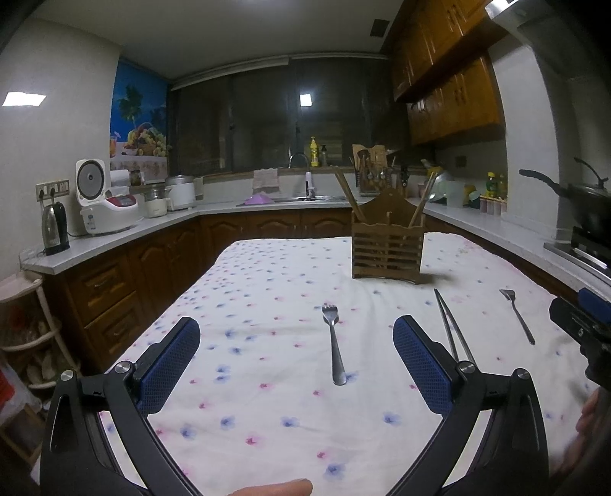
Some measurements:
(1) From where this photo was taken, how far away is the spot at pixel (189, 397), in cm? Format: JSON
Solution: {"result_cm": 19.4}
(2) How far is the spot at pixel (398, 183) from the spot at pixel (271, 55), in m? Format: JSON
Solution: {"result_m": 1.717}
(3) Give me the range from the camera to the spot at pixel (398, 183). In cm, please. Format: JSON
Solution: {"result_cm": 169.6}
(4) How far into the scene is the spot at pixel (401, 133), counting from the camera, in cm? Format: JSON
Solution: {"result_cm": 182.7}
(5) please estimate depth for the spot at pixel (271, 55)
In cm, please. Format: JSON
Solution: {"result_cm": 169.3}
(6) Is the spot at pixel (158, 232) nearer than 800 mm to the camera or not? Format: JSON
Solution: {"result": false}
